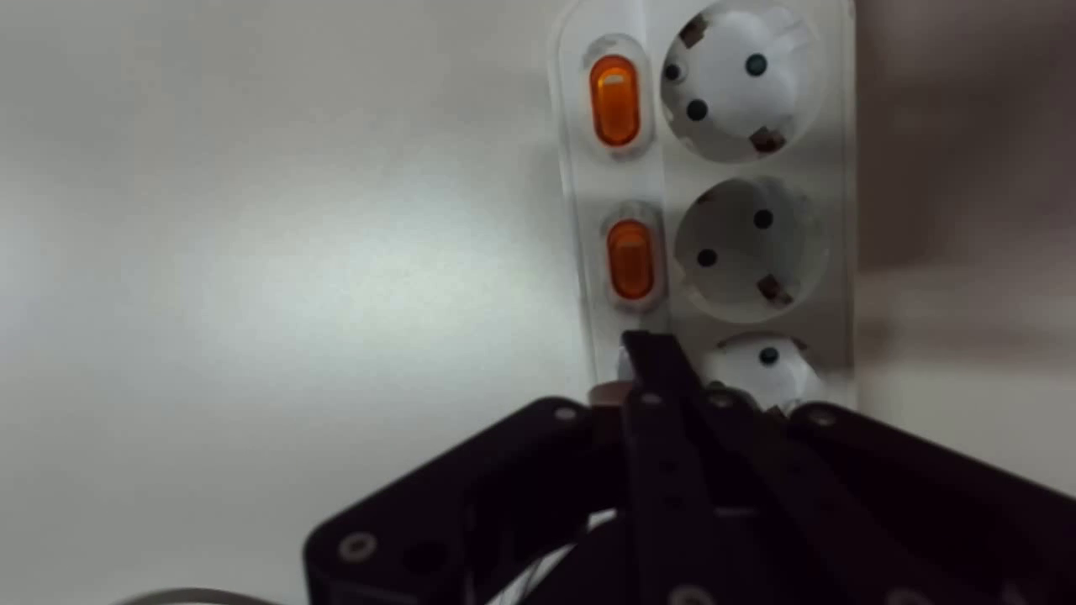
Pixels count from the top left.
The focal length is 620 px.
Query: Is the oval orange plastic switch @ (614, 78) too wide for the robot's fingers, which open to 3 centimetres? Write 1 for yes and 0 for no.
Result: 0
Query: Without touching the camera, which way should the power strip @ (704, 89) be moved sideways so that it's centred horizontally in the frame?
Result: left
